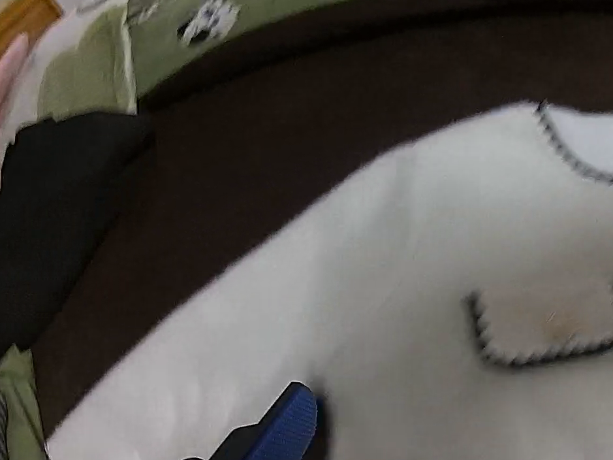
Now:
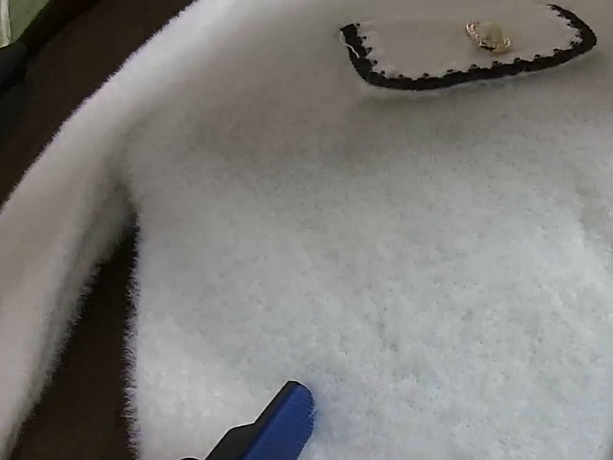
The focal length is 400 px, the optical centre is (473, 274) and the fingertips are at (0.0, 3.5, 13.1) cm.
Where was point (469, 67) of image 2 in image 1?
[545, 351]
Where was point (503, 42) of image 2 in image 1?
[569, 335]
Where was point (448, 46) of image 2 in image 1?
[535, 330]
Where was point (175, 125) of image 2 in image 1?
[358, 364]
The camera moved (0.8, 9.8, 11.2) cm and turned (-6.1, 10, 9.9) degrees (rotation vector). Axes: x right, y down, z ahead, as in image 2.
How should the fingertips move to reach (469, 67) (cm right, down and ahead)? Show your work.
In image 1: (545, 351)
Lens distortion: too large to triangulate
Estimated depth ≈ 13.7 cm
Right of the camera ≈ -0.2 cm
Down from the camera ≈ -7.8 cm
Offset = (right, down, depth) − fingertips = (-0.2, -7.8, 13.7) − (0.0, 3.5, 13.1) = (-0.2, -11.3, 0.6) cm
Between the fingers? no
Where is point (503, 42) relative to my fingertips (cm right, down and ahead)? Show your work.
In image 1: (569, 335)
Lens distortion: too large to triangulate
Estimated depth ≈ 14.3 cm
Right of the camera ≈ 1.2 cm
Down from the camera ≈ -9.5 cm
Offset = (right, down, depth) − fingertips = (1.2, -9.5, 14.3) − (0.0, 3.5, 13.1) = (1.2, -13.0, 1.2) cm
Between the fingers? no
